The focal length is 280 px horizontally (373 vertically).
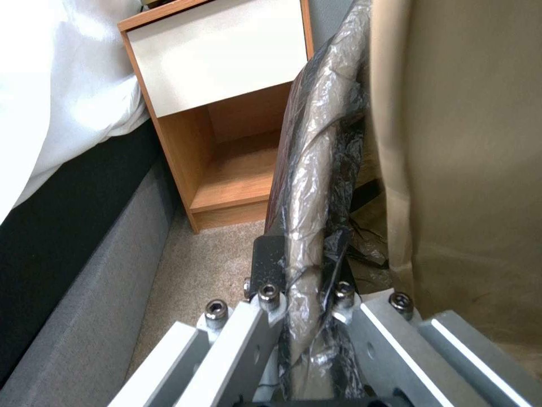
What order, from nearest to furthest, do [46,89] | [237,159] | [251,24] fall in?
[46,89], [251,24], [237,159]

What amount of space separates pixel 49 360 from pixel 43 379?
0.059 feet

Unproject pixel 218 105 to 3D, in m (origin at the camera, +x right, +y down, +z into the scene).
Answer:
(-0.169, -0.248, 0.916)

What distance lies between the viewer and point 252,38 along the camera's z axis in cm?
54.4

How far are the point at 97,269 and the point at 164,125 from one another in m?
0.291

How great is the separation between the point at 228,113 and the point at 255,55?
38.8cm

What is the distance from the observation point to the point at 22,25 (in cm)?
32.2

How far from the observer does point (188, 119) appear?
0.779 metres

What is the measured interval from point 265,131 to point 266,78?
371 mm

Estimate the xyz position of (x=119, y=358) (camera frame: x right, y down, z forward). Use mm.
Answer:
(-291, 222, 531)

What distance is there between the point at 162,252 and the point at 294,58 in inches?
20.12

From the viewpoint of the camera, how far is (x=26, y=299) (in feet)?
1.264

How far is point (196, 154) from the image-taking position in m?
0.810

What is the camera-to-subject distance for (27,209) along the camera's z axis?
38.7cm

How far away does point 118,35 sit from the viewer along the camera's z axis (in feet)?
1.925

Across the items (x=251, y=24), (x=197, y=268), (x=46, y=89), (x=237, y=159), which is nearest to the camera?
(x=46, y=89)

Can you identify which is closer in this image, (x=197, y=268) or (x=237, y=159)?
(x=197, y=268)

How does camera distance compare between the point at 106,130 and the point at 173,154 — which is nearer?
the point at 106,130

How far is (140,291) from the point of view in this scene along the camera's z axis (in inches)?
24.57

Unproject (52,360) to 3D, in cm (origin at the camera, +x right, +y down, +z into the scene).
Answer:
(-31.5, 16.8, 39.6)

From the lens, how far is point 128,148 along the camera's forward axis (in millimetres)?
617

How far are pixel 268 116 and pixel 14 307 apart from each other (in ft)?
2.399

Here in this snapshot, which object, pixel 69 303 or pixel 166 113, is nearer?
pixel 69 303
